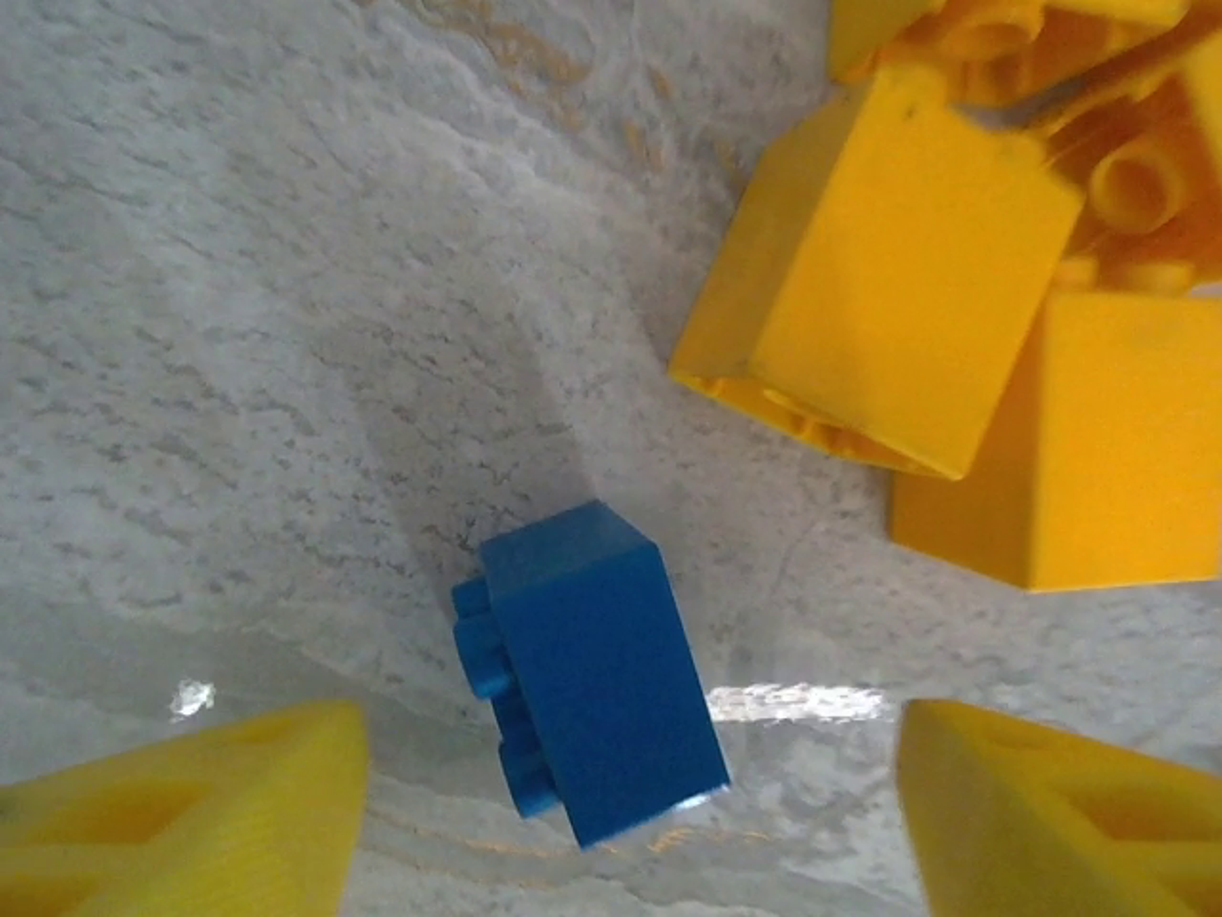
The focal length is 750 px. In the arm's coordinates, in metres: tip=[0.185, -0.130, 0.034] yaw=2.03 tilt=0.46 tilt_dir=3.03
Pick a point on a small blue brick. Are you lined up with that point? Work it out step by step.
Small blue brick: at (569, 639)
Where the gripper would land: (630, 741)
Error right in the picture ≈ -0.009 m
Error up in the picture ≈ 0.016 m
Picture right, in the arm's axes = (cos(yaw), sin(yaw)) = (cos(2.03), sin(2.03)) = (-0.443, 0.896)
Picture up, in the arm's axes = (-sin(yaw), cos(yaw)) = (-0.896, -0.443)
Move = error right × picture right + error up × picture up = -0.009 × (-0.443, 0.896) + 0.016 × (-0.896, -0.443) = (-0.010, -0.015) m
Target = tip + move = (0.185, -0.130) + (-0.010, -0.015) = (0.175, -0.145) m
Distance to move = √((-0.010)² + (-0.015)²) = 0.018 m
Lined up (within 0.02 m)? 0.018 < 0.02, so yes
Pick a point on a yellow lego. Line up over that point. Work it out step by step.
Yellow lego: at (898, 237)
Where the gripper would land: (630, 741)
Error right in the picture ≈ 0.029 m
Error up in the picture ≈ 0.061 m
Picture right, in the arm's axes = (cos(yaw), sin(yaw)) = (cos(2.03), sin(2.03)) = (-0.443, 0.896)
Picture up, in the arm's axes = (-sin(yaw), cos(yaw)) = (-0.896, -0.443)
Move = error right × picture right + error up × picture up = 0.029 × (-0.443, 0.896) + 0.061 × (-0.896, -0.443) = (-0.068, -0.001) m
Target = tip + move = (0.185, -0.130) + (-0.068, -0.001) = (0.117, -0.131) m
Distance to move = √((-0.068)² + (-0.001)²) = 0.068 m
Lined up before the move (within 0.02 m)? 0.068 ≥ 0.02, so no
